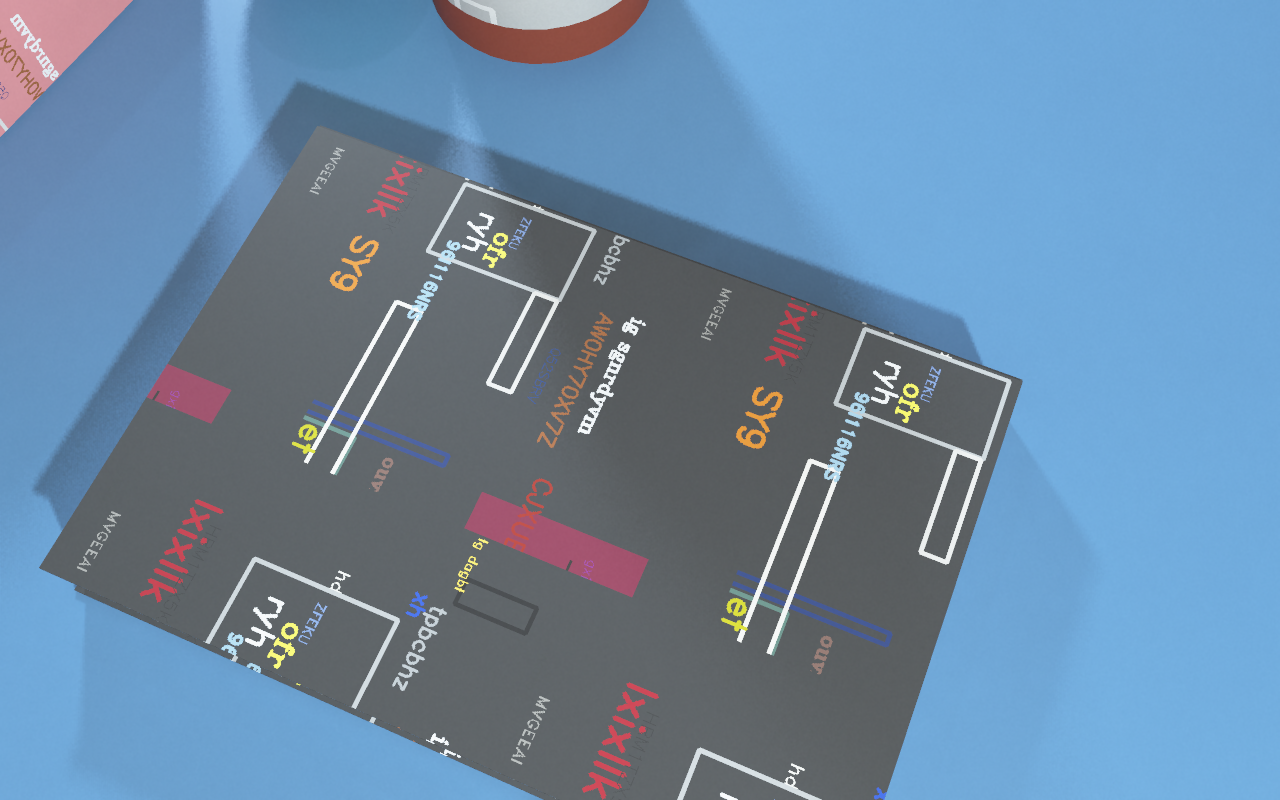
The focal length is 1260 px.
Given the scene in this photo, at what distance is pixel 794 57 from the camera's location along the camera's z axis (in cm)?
36.6

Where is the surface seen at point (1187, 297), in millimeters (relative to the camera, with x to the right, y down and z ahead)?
(145, -27, 334)

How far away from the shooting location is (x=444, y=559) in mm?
286

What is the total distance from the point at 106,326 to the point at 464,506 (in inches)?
4.62

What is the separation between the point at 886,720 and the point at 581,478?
87 millimetres

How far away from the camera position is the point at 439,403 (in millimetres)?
301

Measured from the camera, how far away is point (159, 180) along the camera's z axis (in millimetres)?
351

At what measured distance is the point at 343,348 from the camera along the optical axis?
0.307m

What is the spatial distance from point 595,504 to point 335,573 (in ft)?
0.199

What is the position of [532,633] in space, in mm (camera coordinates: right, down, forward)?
(-24, 52, 279)

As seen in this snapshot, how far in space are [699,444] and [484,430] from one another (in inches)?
2.01

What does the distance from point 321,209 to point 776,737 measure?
17.3cm

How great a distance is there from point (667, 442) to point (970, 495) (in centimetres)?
7.1

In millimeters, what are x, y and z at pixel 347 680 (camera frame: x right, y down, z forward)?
(-64, 61, 275)

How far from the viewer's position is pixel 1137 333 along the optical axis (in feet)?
1.082

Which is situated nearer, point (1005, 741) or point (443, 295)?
point (1005, 741)

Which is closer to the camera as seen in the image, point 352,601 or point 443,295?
point 352,601

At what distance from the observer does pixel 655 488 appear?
29.2 cm

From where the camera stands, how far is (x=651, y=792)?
0.870 feet

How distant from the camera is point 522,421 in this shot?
299mm
